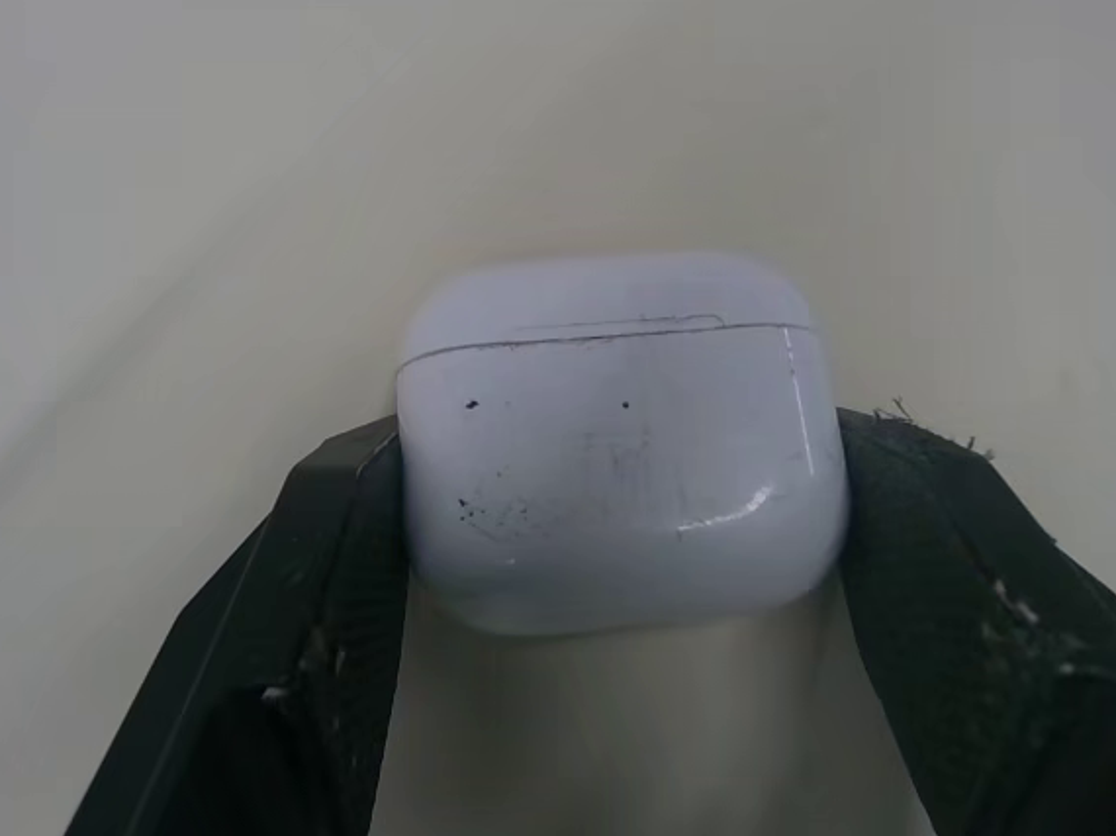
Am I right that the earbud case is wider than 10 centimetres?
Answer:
Nope.
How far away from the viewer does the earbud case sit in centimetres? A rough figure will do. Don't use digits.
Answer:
Eight centimetres.
